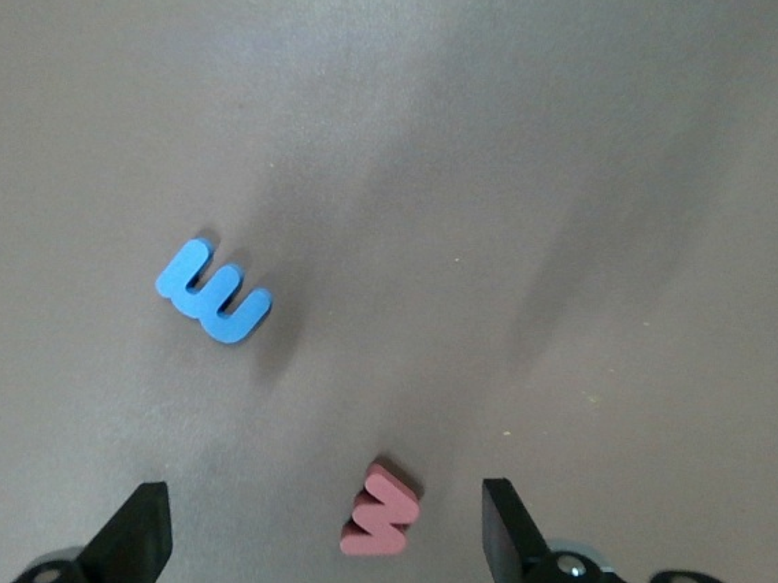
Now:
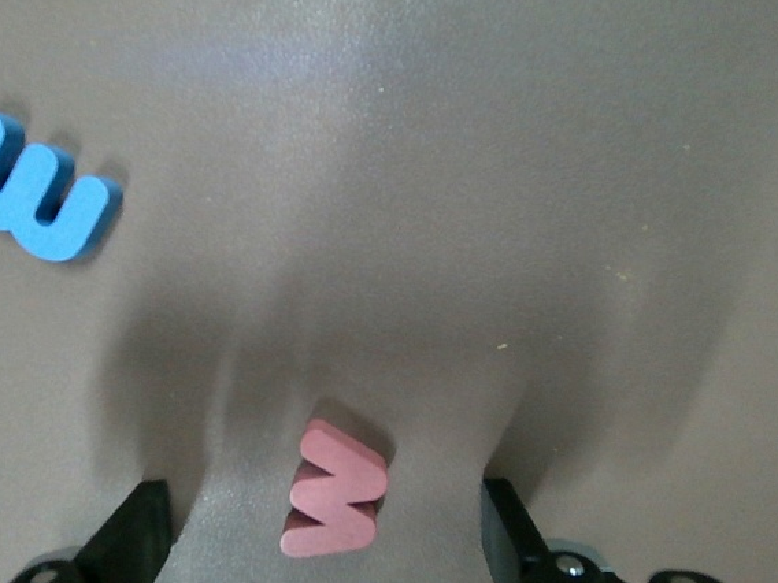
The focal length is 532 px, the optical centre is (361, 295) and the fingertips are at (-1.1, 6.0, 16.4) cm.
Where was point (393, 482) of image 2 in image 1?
[422, 512]
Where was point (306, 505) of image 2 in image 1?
[361, 521]
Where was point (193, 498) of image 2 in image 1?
[286, 507]
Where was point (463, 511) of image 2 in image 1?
[465, 536]
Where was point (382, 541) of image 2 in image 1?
[411, 550]
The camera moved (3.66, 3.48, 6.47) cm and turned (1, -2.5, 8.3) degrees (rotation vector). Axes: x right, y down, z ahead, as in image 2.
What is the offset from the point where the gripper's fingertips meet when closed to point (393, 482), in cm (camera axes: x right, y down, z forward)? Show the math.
In image 1: (422, 512)
Lens distortion: small
With the camera's turn undone = (422, 512) rotated by (-1, 2.5, -8.3) degrees = (478, 512)
Shift in x = 478 - 393 = 85 px
Pixels from centre = 478 - 361 = 117 px
Depth = (focal length * move right - pixels from centre * move ahead) / shift = (532 * 3.66 - 117 * 6.47) / 85 = (1947.12 - 756.99) / 85 = 1190.13 / 85 = 14.0 cm
Right of the camera = (x - centre x) * depth / focal length = (393 - 361) * 14.0 / 532 = 0.8 cm
Down from the camera = (y - centre y) * depth / focal length = (482 - 295) * 14.0 / 532 = 4.9 cm
Offset = (right, down, depth) - fingertips = (0.8, 4.9, 14.0) - (-1.1, 6.0, 16.4) = (1.9, -1.1, -2.4) cm
Between the fingers? maybe
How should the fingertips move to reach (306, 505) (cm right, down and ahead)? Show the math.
In image 1: (361, 521)
Lens distortion: small
With the camera's turn undone = (361, 521) rotated by (-1, 2.5, -8.3) degrees = (418, 528)
Shift in x = 418 - 306 = 112 px
Pixels from centre = 418 - 361 = 57 px
Depth = (focal length * move right - pixels from centre * move ahead) / shift = (532 * 3.66 - 57 * 6.47) / 112 = (1947.12 - 368.79) / 112 = 1578.33 / 112 = 14.1 cm
Right of the camera = (x - centre x) * depth / focal length = (306 - 361) * 14.1 / 532 = -1.5 cm
Down from the camera = (y - centre y) * depth / focal length = (505 - 295) * 14.1 / 532 = 5.6 cm
Offset = (right, down, depth) - fingertips = (-1.5, 5.6, 14.1) - (-1.1, 6.0, 16.4) = (-0.4, -0.4, -2.3) cm
Between the fingers? yes
